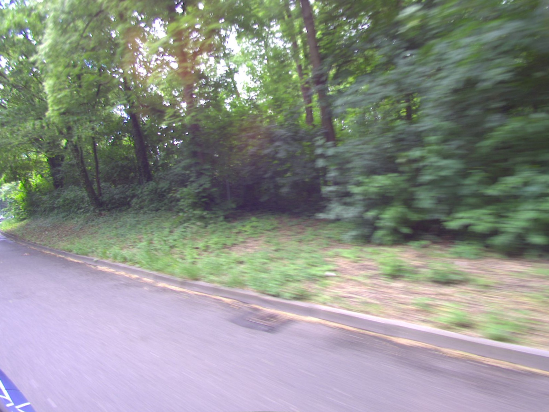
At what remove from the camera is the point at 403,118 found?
20.9 feet

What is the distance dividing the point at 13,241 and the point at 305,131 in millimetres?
15597

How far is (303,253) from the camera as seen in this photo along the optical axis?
724 centimetres

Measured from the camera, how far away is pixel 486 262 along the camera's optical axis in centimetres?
510

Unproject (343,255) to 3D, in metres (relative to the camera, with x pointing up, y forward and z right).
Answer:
(-0.90, 6.49, 1.29)

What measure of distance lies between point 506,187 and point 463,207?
2.14 feet

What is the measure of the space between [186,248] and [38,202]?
21350mm

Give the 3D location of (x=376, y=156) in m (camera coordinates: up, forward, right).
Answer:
(0.93, 6.71, 1.98)

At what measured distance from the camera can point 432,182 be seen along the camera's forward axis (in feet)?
22.5

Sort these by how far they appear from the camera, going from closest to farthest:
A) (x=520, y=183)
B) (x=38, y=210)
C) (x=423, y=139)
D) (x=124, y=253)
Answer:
(x=520, y=183) → (x=423, y=139) → (x=124, y=253) → (x=38, y=210)

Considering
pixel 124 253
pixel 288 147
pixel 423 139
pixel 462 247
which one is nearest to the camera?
pixel 462 247

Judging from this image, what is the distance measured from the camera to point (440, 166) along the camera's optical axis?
6.60 meters

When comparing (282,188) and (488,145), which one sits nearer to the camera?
(488,145)

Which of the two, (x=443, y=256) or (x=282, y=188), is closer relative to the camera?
(x=443, y=256)

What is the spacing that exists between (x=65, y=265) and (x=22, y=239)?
32.0 ft

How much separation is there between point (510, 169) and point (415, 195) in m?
1.57

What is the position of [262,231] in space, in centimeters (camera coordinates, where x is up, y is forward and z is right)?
(-69, 957, -34)

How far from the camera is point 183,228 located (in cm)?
1071

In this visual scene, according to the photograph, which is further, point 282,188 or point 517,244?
point 282,188

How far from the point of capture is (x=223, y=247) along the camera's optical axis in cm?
868

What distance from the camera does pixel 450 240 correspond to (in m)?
6.21

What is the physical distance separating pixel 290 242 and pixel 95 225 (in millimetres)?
10382

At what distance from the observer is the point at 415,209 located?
648 cm
